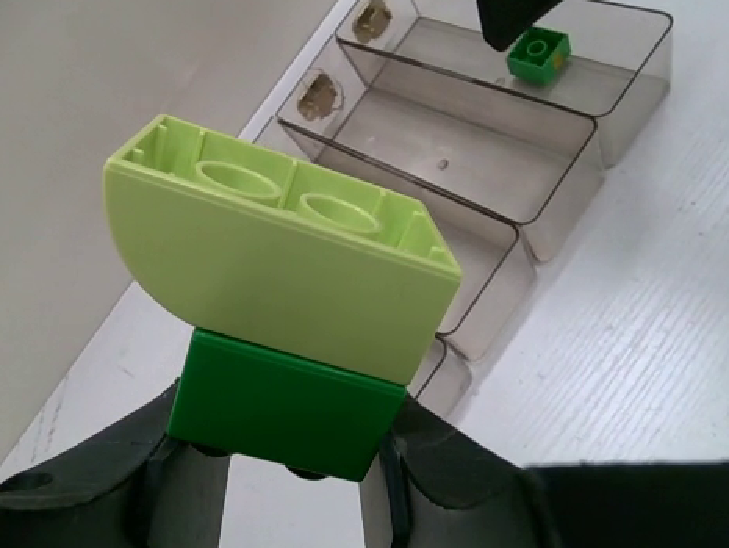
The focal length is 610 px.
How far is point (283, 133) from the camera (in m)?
0.49
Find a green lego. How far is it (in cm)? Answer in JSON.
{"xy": [540, 54], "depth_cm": 43.1}
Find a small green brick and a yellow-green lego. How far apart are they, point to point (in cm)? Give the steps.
Small green brick: pixel (252, 400), depth ≈ 8.8 cm
Yellow-green lego: pixel (276, 251), depth ≈ 7.8 cm
Difference in the image plane ≈ 2.1 cm
Depth difference = 8.8 − 7.8 = 1.0 cm
Total distance = √(difference in the image plane² + depth difference²) = √(2.1² + 1.0²) = 2.3 cm
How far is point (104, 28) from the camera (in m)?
0.45
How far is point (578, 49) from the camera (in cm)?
43.5
